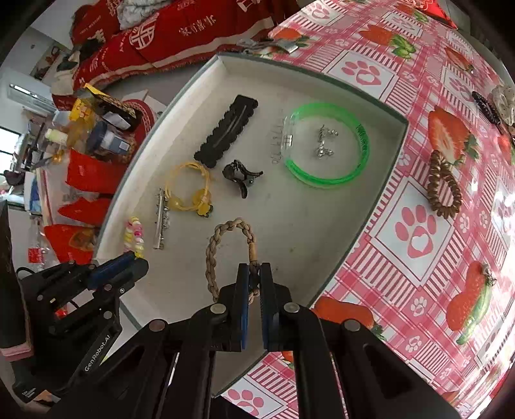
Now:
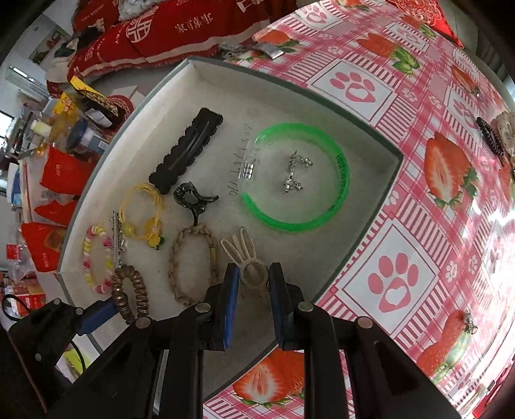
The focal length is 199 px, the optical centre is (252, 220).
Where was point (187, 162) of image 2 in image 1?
[230, 139]
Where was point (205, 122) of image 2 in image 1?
[242, 106]
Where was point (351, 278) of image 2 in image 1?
[381, 226]
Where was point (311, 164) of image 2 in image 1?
[337, 134]
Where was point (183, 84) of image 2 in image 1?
[215, 77]
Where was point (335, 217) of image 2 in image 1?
[362, 175]
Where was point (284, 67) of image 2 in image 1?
[301, 59]
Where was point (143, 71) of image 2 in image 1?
[151, 76]
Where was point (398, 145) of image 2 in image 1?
[405, 117]
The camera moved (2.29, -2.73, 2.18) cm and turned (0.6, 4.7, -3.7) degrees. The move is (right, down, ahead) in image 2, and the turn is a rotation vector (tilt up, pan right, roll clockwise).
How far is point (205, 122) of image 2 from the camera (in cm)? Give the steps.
Same point in image 1: (242, 106)
Lens distortion: too large to triangulate
Depth ≈ 14.7 cm
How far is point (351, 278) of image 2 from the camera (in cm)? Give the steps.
Same point in image 1: (381, 226)
Lens distortion: too large to triangulate
Depth ≈ 12.3 cm
